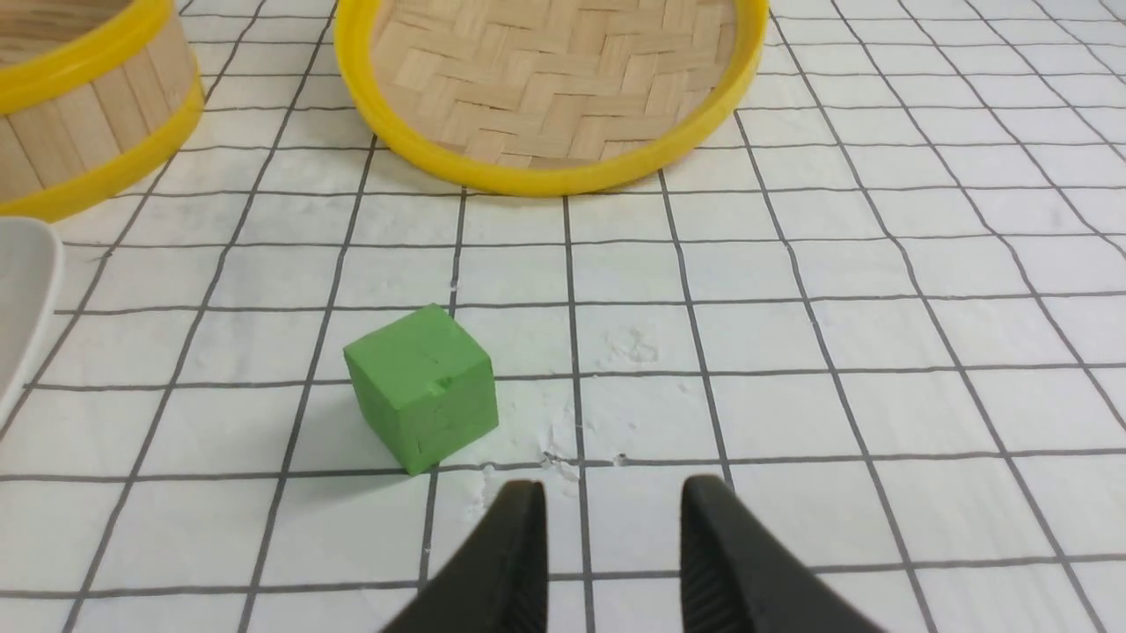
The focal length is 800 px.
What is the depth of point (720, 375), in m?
0.29
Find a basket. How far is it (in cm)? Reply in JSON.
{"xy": [99, 77], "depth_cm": 34.3}
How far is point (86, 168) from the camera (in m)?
0.35
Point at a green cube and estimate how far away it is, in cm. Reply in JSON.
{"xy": [420, 366], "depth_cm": 24.7}
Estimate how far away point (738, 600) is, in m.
0.08
